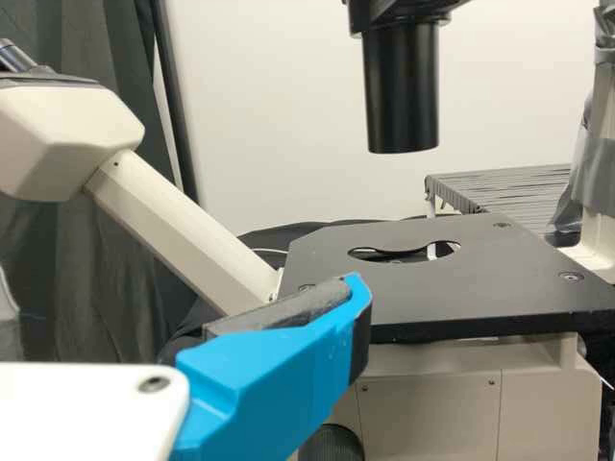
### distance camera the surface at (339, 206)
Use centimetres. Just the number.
131.6

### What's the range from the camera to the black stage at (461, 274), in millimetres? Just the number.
267

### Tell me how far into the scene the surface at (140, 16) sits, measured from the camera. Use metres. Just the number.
1.172

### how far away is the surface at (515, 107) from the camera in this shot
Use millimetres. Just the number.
1196

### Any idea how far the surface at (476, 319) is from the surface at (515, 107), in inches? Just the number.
46.1

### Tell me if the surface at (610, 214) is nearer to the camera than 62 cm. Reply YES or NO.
YES

